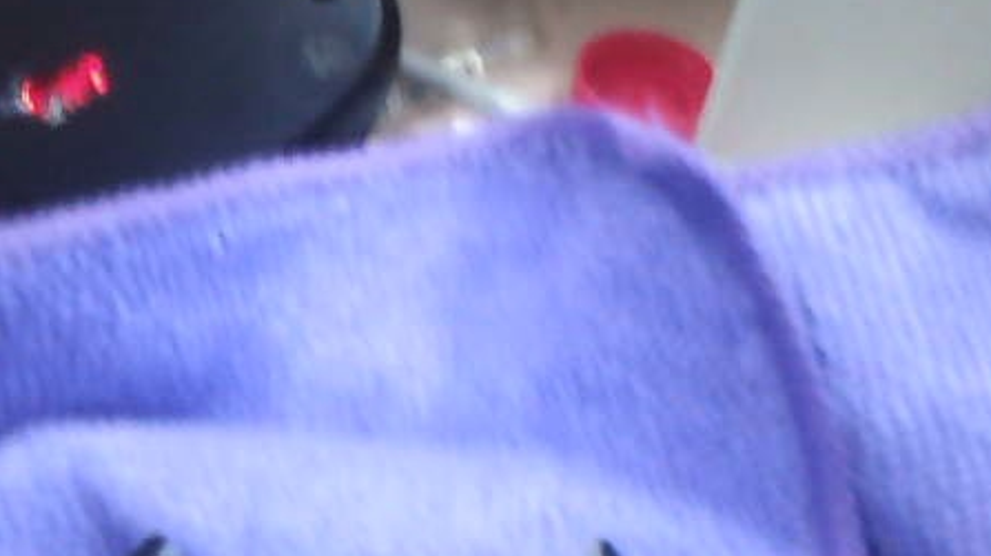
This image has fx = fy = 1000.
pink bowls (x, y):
Not in frame.
